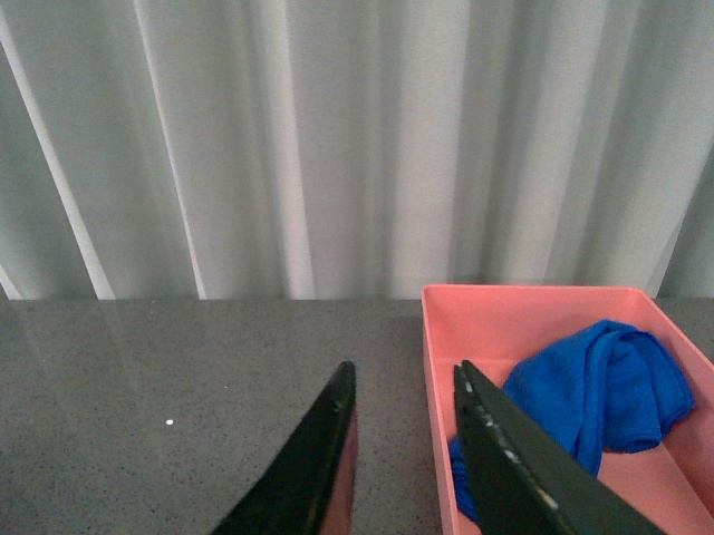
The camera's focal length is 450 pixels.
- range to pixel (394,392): 19.9 in
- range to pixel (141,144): 23.8 in
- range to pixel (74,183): 23.2 in
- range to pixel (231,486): 15.9 in
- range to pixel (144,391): 20.2 in
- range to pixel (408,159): 22.6 in
